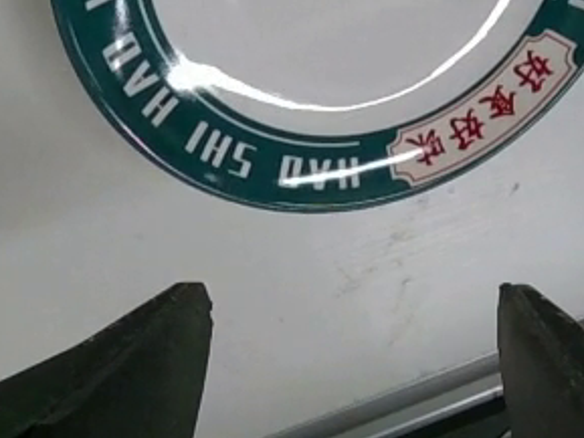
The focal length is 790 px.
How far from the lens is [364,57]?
10.21 inches

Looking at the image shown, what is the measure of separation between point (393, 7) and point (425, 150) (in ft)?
0.182

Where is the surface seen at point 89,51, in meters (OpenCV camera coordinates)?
(-0.054, -0.046, 0.221)

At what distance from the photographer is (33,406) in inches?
3.62

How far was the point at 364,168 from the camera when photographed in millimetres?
280

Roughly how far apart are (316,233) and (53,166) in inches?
4.13

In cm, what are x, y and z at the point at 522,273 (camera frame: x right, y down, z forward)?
(11.3, 2.7, 37.8)

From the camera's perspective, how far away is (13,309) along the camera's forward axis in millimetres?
307

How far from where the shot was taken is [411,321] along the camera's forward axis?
0.379m

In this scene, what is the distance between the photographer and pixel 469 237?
13.76 inches

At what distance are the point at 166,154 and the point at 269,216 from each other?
70 millimetres

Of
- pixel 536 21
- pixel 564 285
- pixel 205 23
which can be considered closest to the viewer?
pixel 205 23

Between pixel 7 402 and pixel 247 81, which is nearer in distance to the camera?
pixel 7 402

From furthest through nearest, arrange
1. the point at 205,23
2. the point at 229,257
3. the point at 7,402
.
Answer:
the point at 229,257 → the point at 205,23 → the point at 7,402

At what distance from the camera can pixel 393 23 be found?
0.834 ft

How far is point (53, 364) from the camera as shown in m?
0.107

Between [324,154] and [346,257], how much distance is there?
7.3 cm

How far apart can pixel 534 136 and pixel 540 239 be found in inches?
2.59

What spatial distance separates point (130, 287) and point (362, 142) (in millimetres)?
109

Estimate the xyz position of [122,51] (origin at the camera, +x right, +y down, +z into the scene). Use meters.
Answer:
(-0.047, -0.047, 0.227)

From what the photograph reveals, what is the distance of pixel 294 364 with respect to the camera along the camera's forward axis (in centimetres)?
37.6

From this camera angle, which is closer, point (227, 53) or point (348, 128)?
point (227, 53)

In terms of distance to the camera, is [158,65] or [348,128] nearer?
[158,65]
